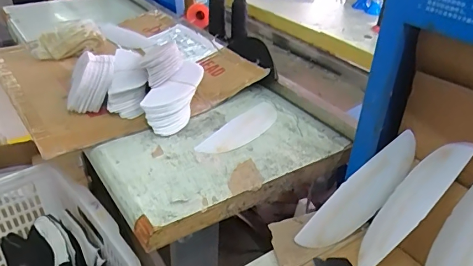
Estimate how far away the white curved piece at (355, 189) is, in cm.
58.3
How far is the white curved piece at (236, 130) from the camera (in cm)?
76.3
